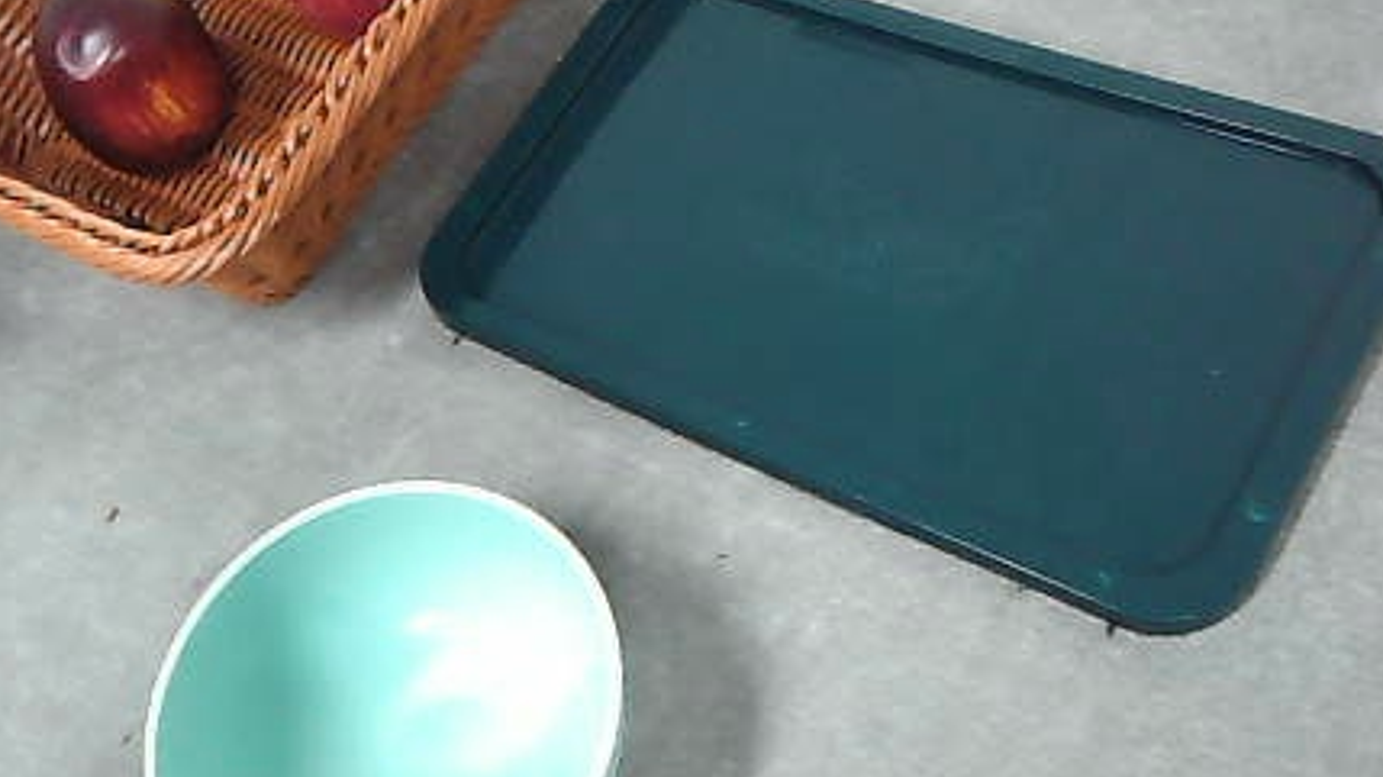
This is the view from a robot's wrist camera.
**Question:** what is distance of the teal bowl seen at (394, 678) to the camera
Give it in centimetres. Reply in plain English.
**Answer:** Along the camera's viewing axis, the teal bowl seen at (394, 678) is 40.7 centimetres out.

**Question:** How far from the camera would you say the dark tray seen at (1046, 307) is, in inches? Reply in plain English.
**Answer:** The dark tray seen at (1046, 307) sits 16.2 inches from the camera.

